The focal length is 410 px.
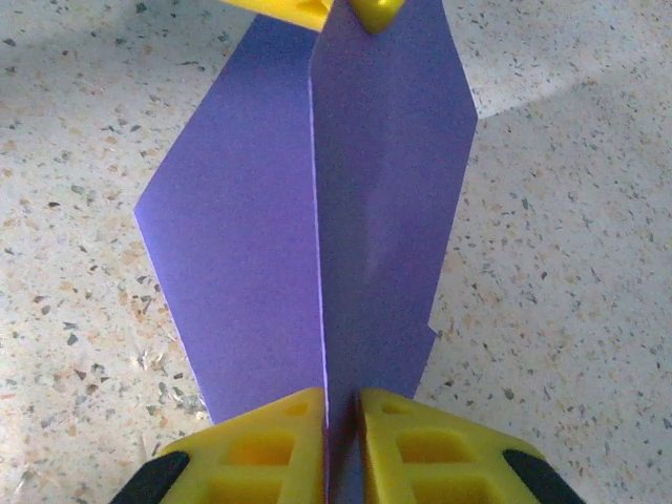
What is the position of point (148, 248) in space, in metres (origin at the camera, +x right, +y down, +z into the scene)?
(-0.052, -0.002, 0.113)

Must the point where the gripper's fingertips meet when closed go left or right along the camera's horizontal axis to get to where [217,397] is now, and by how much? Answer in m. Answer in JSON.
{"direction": "left", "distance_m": 0.032}

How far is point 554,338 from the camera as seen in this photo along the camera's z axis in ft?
0.486

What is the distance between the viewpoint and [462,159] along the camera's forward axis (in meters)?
0.154

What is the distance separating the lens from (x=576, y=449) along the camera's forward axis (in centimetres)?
13.7

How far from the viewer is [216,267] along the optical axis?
0.112 m

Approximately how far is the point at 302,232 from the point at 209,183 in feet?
0.104

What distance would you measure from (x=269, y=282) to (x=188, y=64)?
81 millimetres

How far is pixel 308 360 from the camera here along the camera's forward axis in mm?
107

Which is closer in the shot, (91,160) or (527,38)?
(91,160)

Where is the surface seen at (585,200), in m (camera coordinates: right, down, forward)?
(0.107, -0.024, 0.176)

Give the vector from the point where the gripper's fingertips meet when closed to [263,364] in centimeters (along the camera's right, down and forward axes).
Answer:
(-2.1, -0.7, 1.3)

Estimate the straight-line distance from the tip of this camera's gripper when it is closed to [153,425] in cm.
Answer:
4.8

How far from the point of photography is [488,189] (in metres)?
0.160

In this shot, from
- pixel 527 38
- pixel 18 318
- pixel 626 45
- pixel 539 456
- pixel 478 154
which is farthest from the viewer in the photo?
pixel 626 45

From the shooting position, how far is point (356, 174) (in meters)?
0.086

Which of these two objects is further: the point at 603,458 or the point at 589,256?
the point at 589,256

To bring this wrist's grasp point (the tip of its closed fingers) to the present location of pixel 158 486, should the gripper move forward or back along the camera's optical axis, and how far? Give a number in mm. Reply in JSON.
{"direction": "back", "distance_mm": 38}

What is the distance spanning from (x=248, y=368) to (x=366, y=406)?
3.9cm

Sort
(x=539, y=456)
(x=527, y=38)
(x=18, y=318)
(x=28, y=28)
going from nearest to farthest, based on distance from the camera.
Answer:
(x=539, y=456) → (x=18, y=318) → (x=28, y=28) → (x=527, y=38)

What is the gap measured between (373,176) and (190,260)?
5.6 cm

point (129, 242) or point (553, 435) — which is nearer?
point (129, 242)

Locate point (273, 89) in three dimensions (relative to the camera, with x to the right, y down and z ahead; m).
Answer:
(-0.020, -0.052, 0.127)

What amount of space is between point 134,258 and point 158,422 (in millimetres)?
43

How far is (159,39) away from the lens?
0.134m

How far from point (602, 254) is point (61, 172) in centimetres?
19.6

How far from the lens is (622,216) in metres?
0.180
